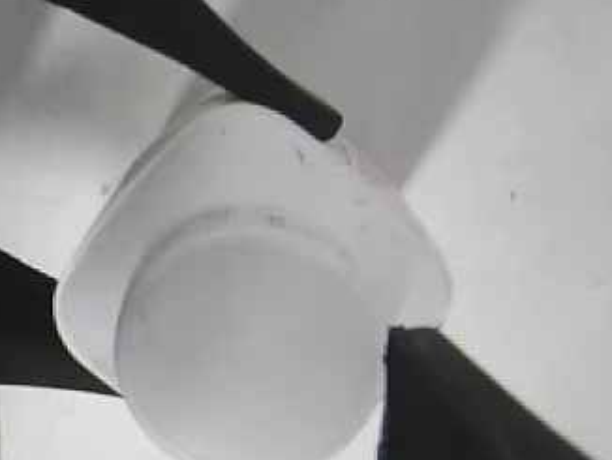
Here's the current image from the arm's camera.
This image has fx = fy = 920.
depth of the spot at (556, 346) = 274 mm
the spot at (552, 166) distance from viewpoint = 257 mm
3D dist the spot at (556, 346) to the spot at (98, 412) = 139 mm
the spot at (239, 318) z-depth = 120 mm
